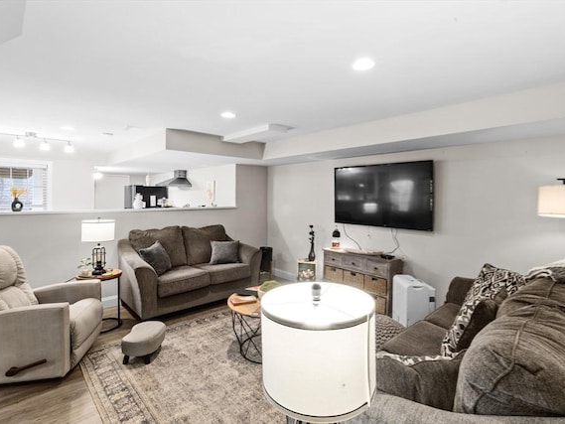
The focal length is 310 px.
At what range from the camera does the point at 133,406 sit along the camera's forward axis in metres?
2.13

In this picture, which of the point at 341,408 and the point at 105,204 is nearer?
the point at 341,408

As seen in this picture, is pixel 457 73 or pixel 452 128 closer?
pixel 457 73

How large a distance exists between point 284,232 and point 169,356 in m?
3.26

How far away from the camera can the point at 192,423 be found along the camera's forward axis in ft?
6.49

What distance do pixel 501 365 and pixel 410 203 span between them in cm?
307

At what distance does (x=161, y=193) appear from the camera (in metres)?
7.95

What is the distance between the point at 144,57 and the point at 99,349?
2639 millimetres

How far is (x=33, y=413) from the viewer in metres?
2.07

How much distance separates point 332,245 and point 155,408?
125 inches

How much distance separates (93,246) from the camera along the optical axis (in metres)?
3.96

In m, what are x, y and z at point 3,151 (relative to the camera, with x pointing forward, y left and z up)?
(5.47, 4.88, 1.06)

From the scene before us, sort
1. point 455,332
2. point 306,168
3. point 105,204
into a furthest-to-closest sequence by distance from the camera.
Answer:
point 105,204 > point 306,168 > point 455,332

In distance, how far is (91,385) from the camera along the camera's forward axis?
2369 mm

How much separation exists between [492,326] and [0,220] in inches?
175

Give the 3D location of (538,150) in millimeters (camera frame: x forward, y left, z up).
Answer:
(2966, -2534, 608)

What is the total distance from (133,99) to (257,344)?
2.62 metres

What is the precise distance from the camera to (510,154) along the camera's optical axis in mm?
3133

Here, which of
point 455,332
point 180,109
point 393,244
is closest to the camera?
point 455,332

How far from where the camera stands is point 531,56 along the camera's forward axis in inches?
75.7

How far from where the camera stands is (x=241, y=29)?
169 centimetres

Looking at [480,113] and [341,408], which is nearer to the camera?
[341,408]

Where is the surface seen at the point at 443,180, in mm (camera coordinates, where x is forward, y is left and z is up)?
(3637, -1939, 382)
